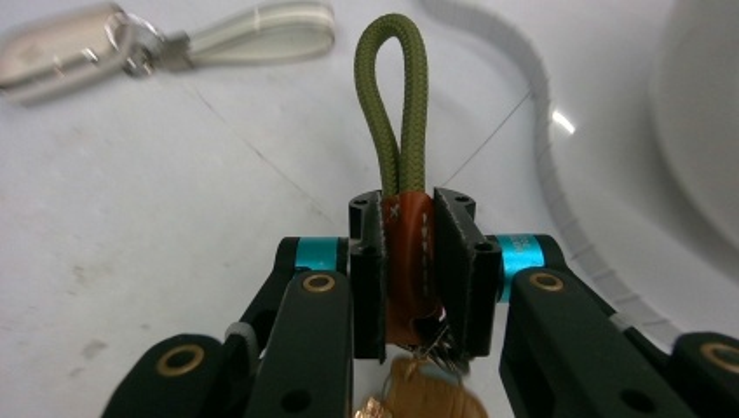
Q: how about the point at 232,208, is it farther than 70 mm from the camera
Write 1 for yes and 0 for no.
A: 1
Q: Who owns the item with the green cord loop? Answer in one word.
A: Unknown
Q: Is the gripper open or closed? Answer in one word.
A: Closed
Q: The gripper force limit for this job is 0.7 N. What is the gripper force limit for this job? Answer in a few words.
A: 0.7 N
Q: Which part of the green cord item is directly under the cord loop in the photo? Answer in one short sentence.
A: An orange-brown leather piece is directly under the green cord loop.
